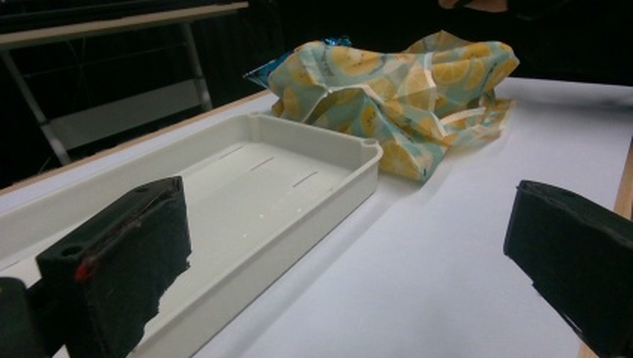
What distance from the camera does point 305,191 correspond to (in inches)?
12.12

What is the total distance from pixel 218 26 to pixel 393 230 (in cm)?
184.2

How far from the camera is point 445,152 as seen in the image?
1.153ft

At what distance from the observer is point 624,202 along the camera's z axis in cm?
25.8

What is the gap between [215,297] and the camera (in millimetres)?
177

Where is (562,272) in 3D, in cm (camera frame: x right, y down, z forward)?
(5.7, 2.2, 7.5)

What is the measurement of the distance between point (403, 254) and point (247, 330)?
0.117 meters

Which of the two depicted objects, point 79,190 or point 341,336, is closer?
point 341,336

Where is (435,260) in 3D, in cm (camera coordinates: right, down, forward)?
(8.2, 5.6, 22.4)

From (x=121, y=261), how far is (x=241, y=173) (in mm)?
289

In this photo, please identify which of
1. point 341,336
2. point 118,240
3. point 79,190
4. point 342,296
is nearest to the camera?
point 118,240

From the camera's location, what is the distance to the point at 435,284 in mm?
207

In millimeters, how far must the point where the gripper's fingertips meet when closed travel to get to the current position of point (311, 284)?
121

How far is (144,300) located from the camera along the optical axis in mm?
68

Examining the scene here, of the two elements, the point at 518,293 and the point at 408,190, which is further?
the point at 408,190

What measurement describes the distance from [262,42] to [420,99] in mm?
1808

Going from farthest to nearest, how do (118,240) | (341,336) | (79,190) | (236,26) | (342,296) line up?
(236,26)
(79,190)
(342,296)
(341,336)
(118,240)

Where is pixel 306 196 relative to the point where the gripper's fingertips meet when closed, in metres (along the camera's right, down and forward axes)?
(-0.019, 0.008, 0.188)

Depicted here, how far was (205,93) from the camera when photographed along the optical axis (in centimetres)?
181.7

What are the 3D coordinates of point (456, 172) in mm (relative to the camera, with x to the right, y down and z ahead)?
(137, -7, 319)

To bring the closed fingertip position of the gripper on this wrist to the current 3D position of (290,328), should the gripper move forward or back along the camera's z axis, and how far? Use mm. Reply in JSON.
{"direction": "forward", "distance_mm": 75}

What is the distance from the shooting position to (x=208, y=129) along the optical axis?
371mm

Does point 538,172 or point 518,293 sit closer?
point 518,293

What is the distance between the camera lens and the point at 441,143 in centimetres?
31.8

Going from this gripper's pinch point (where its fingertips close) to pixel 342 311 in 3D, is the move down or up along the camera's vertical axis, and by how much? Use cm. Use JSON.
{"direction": "down", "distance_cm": 7.3}

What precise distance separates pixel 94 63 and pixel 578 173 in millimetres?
1812

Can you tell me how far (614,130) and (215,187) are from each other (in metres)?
0.445
